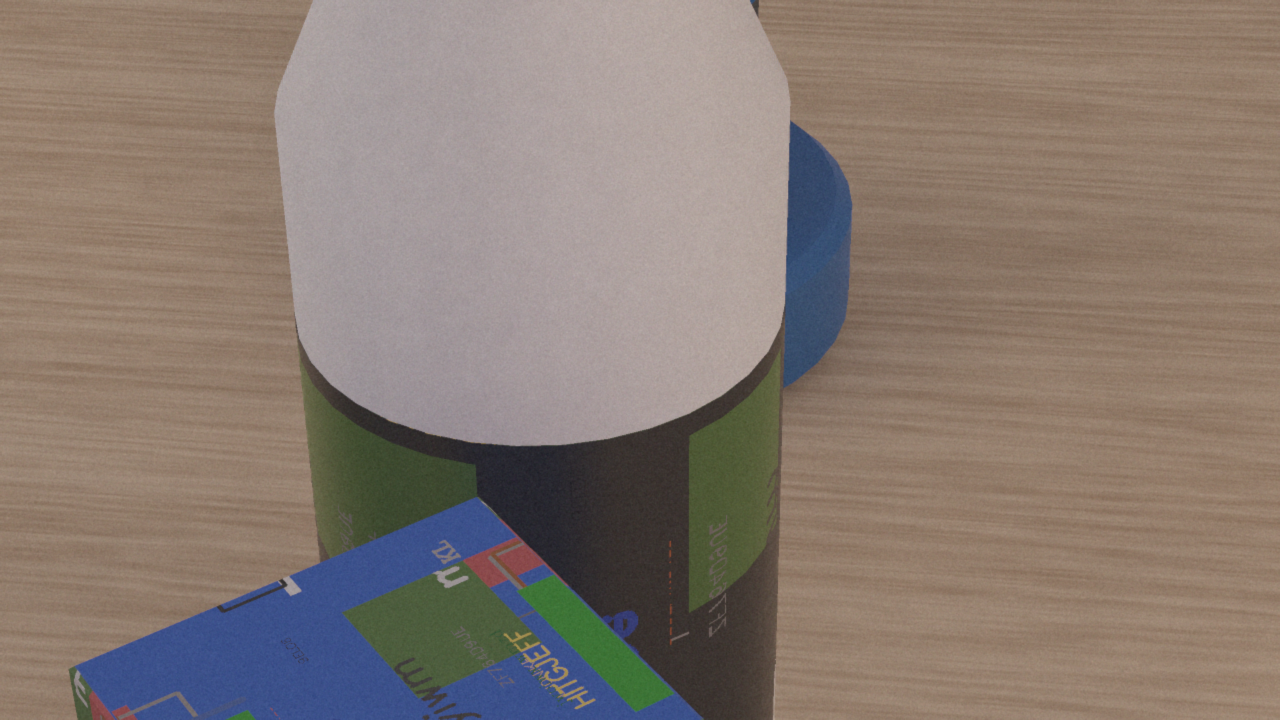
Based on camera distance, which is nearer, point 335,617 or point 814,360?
point 335,617

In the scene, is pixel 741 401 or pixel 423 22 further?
pixel 741 401

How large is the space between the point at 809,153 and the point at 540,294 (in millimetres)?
307

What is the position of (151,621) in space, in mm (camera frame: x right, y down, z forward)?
(-106, 57, 585)

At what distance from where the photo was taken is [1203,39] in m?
0.788

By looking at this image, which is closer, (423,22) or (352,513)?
(423,22)

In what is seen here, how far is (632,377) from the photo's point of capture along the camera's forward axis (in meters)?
0.385

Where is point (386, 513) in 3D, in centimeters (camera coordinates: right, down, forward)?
(-3.8, 2.3, 40.6)

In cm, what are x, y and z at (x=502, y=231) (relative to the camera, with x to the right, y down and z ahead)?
(-1.9, -1.8, 36.7)

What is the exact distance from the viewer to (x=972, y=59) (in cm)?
78.0

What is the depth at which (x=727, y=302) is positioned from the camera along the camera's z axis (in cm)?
38.9

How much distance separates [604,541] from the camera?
0.401 meters

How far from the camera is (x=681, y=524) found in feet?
1.331

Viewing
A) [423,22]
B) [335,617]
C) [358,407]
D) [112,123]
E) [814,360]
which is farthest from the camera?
[112,123]

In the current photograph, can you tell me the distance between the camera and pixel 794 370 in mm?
644

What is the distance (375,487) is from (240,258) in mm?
305

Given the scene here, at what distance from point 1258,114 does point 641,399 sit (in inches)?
16.17

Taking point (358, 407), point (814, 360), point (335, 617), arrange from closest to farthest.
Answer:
1. point (335, 617)
2. point (358, 407)
3. point (814, 360)

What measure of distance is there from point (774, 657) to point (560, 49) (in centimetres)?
13.6

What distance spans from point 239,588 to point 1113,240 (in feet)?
0.825

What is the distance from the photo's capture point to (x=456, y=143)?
14.40 inches

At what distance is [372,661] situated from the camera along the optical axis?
33.0cm
